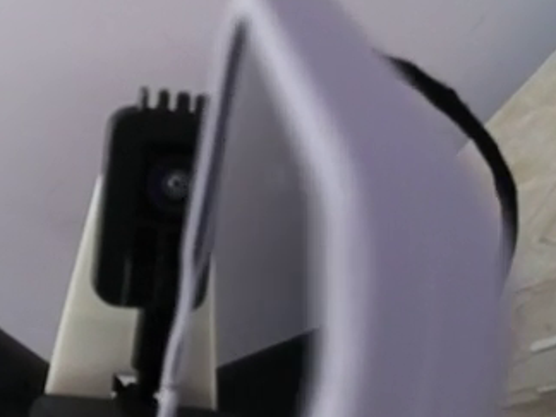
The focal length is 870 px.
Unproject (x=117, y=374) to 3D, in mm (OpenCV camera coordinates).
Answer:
(-41, 43, 219)

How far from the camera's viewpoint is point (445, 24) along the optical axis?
70.4 centimetres

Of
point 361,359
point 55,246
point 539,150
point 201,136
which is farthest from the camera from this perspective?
point 55,246

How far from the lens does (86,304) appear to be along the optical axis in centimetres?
21.9

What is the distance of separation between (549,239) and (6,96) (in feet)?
1.412

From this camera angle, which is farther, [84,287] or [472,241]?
[84,287]

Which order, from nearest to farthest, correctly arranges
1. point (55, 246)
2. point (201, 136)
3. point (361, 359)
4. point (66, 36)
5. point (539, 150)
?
point (361, 359)
point (201, 136)
point (539, 150)
point (66, 36)
point (55, 246)

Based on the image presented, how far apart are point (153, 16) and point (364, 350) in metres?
0.651

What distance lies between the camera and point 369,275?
0.056 m

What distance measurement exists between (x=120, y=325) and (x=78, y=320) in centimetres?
1.1

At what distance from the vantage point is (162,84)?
0.697 meters

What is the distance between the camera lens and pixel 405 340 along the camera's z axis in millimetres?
55

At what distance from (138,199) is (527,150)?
1.506ft

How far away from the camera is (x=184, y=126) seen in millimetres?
207

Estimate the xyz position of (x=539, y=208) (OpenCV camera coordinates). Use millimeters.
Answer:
(166, -1, 550)

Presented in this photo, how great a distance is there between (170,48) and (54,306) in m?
0.246

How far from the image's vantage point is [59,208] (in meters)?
0.719

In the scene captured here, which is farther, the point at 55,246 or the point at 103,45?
the point at 55,246

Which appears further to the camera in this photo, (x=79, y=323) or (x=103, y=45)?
(x=103, y=45)

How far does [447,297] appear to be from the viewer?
0.187 ft

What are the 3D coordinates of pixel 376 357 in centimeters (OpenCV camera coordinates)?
(0.6, 0.9, 5.4)

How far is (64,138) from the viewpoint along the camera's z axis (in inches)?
27.60

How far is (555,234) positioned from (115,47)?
365 mm
